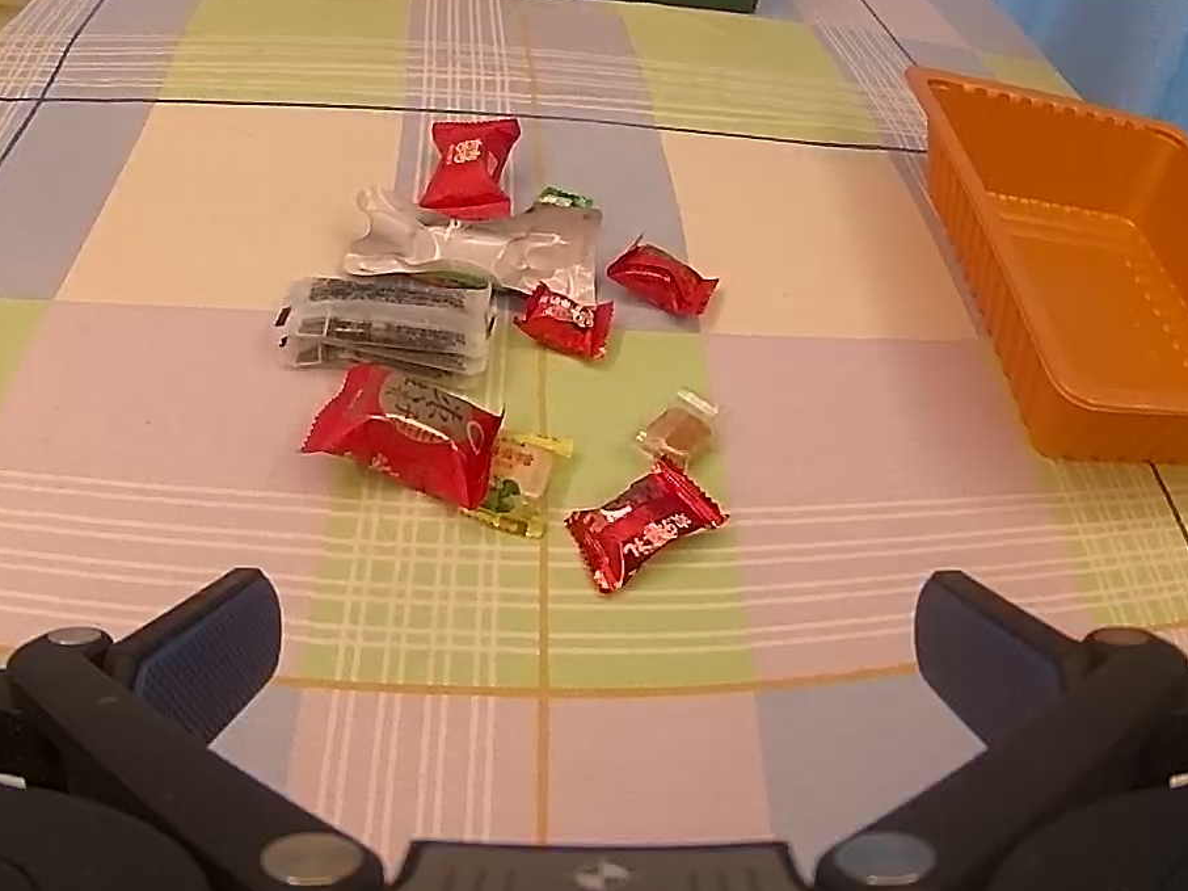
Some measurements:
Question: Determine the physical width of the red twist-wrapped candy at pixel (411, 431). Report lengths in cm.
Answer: 3.6 centimetres

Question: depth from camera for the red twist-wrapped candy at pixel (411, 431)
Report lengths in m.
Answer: 0.340 metres

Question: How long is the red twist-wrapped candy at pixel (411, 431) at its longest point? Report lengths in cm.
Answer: 6.3 centimetres

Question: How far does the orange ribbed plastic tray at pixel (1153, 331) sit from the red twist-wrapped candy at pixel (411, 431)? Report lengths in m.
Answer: 0.422 metres

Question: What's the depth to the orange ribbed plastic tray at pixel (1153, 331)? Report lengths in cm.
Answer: 50.5 centimetres

